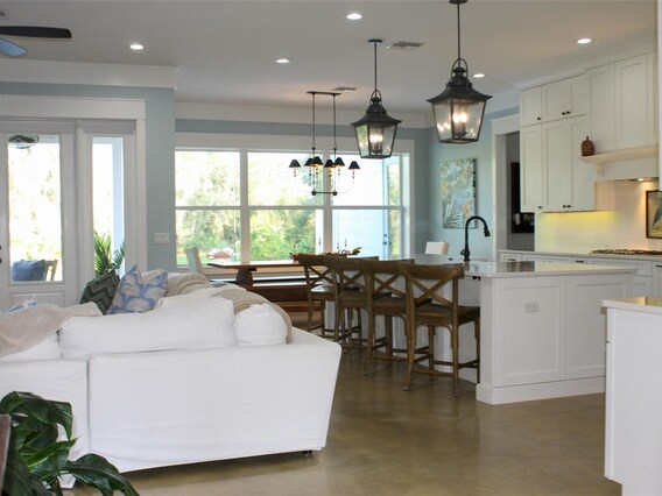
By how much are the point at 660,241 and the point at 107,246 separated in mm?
5408

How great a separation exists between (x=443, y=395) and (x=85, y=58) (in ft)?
15.0

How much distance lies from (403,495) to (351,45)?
14.6 ft

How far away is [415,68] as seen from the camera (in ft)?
24.5

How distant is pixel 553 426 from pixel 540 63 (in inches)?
174

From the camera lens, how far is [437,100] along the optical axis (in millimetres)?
4749

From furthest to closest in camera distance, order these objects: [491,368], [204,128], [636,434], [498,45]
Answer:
[204,128]
[498,45]
[491,368]
[636,434]

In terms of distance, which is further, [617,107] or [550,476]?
[617,107]

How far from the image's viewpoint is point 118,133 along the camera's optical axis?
7202 mm

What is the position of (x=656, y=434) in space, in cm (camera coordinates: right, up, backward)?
(124, -71, -278)

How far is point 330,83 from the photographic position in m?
8.31

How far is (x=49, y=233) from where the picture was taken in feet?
23.1

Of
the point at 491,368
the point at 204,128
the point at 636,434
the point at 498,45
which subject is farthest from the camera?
the point at 204,128

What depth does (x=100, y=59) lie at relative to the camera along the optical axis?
687 centimetres

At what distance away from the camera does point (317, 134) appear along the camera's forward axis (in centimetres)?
1034

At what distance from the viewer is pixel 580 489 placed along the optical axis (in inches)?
126

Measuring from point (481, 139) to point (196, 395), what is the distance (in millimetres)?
7270

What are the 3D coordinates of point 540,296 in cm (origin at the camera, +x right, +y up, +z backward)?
(139, -32, -483)

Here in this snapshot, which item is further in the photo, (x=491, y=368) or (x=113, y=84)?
(x=113, y=84)

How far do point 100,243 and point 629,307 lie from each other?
5548 mm

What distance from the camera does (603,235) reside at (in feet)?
25.3

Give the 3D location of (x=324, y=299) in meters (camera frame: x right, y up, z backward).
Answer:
(-0.06, -0.47, -6.51)

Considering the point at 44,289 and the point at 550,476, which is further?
the point at 44,289
